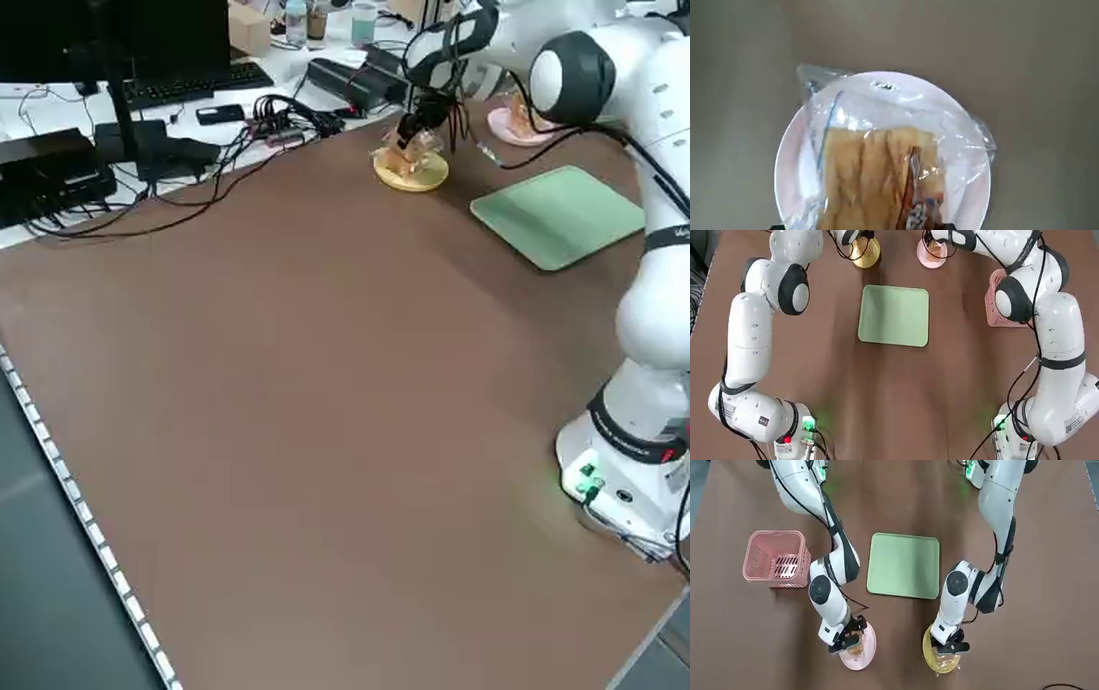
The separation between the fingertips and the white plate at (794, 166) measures 11.4 centimetres.
